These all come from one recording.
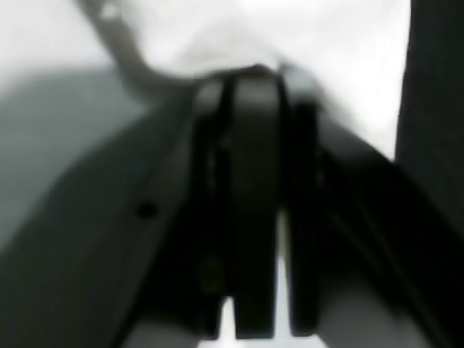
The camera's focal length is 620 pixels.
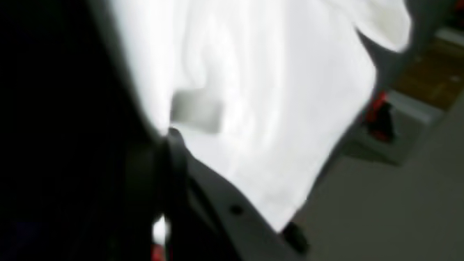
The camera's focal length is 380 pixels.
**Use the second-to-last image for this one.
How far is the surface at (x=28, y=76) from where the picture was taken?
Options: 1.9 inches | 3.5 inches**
3.5 inches

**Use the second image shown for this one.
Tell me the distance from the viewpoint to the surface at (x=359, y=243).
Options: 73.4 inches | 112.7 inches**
73.4 inches

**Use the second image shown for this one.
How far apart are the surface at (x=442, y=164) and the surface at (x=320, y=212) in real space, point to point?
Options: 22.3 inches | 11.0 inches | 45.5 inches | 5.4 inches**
22.3 inches

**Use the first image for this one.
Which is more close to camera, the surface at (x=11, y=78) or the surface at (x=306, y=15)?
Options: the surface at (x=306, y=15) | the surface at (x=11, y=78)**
the surface at (x=11, y=78)

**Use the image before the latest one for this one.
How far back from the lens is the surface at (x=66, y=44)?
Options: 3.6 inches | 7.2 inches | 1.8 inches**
3.6 inches

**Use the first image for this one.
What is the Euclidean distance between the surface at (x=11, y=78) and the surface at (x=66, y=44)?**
0.4 inches

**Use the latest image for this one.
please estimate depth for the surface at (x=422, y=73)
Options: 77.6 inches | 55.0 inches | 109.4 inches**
77.6 inches

